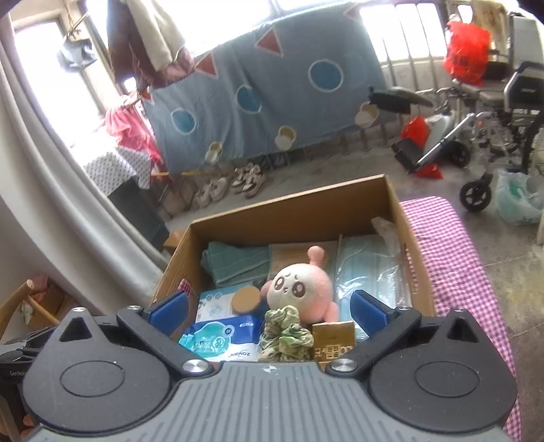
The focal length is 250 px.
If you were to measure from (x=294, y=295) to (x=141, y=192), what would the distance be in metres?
1.505

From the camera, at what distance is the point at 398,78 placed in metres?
1.241

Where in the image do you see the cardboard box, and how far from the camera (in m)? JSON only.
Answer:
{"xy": [292, 211], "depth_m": 0.427}

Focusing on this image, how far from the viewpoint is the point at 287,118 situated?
156.7 cm

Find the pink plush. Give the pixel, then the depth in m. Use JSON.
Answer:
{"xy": [301, 289], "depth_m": 0.324}

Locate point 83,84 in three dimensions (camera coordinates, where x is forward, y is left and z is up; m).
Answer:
(1.564, 1.725, 1.361)

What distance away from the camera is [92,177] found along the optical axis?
115.8 cm

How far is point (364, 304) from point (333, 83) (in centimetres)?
158.9

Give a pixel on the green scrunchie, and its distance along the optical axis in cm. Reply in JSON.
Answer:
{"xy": [286, 335], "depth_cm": 28.8}

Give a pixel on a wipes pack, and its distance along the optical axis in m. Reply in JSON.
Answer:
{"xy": [221, 340], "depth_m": 0.345}

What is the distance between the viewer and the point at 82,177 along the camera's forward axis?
965 mm

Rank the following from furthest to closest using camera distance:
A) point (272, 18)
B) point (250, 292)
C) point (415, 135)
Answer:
point (272, 18) > point (415, 135) > point (250, 292)

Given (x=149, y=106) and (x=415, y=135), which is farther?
(x=149, y=106)

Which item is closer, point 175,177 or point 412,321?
point 412,321

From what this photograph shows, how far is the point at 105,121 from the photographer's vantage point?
171.5 cm

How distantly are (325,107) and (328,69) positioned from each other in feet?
0.851

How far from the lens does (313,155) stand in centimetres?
177.5

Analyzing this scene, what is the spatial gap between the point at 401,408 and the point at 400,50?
5.751ft

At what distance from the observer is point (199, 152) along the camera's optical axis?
186.7cm

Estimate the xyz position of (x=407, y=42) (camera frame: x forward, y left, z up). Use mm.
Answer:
(1053, -840, 1161)

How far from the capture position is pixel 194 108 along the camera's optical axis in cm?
162.3
